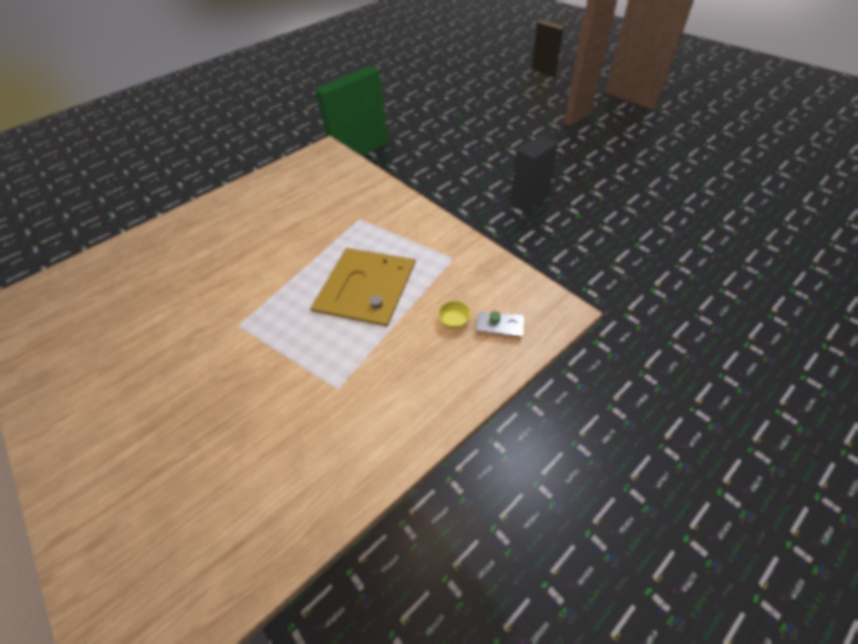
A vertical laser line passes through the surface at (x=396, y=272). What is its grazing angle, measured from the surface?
~89 deg
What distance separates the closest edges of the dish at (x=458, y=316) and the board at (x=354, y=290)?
~103 mm
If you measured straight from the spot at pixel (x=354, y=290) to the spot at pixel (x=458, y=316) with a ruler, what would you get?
~256 mm
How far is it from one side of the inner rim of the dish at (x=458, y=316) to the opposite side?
~68 mm
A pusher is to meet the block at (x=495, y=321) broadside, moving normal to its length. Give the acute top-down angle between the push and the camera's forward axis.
~10 deg
